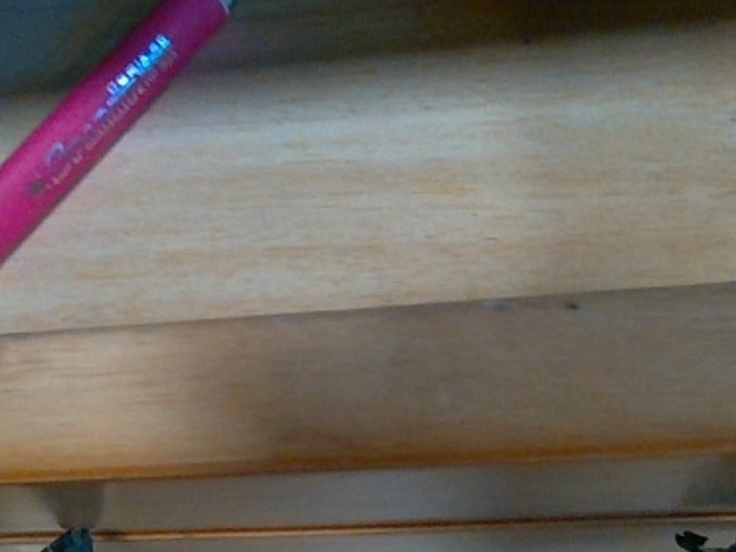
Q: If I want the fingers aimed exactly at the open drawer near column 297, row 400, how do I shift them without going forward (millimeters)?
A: left: 11 millimeters, up: 31 millimeters
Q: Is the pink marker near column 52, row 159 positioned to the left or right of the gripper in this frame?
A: left
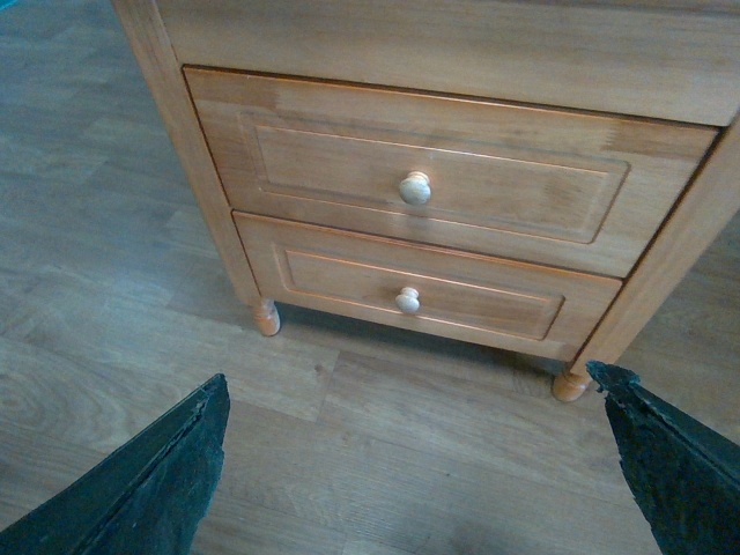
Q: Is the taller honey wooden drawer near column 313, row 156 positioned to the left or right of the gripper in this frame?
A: left
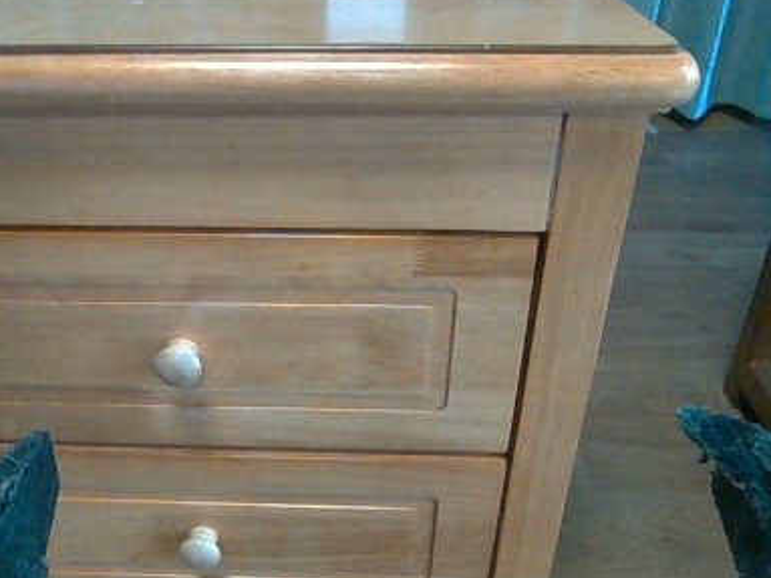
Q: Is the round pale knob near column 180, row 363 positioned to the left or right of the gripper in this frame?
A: left
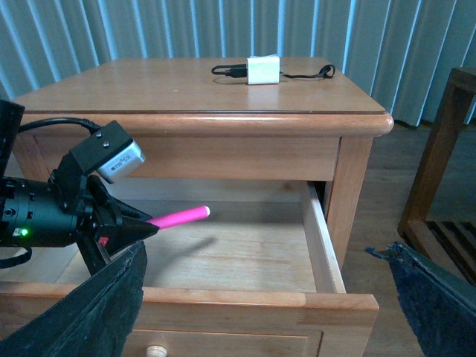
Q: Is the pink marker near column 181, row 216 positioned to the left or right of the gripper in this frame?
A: left
